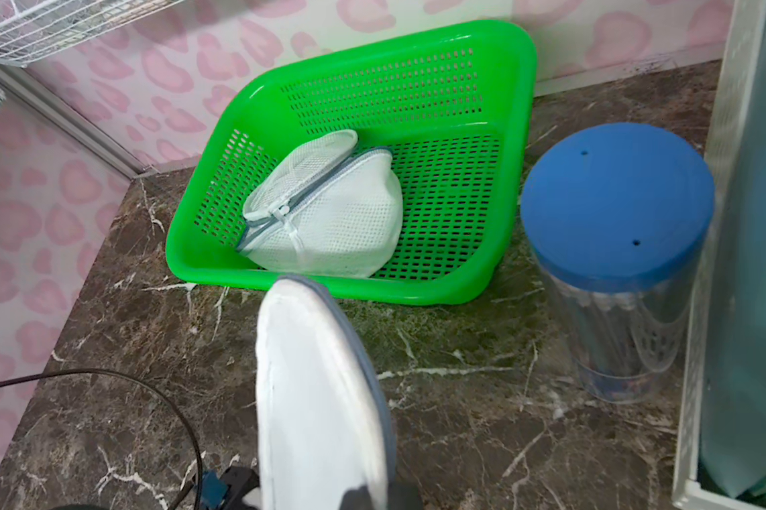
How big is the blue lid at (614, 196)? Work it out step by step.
Real size ≈ 6.7 cm
Edge pixels: (581, 131), (657, 282)
Apparent size = √((657 - 581)² + (282 - 131)²) = 169 px
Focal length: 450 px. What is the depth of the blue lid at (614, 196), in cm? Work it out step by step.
Depth = focal length × real size / apparent size = 450 × 6.7 / 169 = 17.8 cm
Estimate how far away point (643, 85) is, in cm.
42.6
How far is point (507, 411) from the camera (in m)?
0.355
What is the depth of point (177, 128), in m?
0.716
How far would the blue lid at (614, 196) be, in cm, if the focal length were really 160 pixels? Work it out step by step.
Depth = focal length × real size / apparent size = 160 × 6.7 / 169 = 6.3 cm
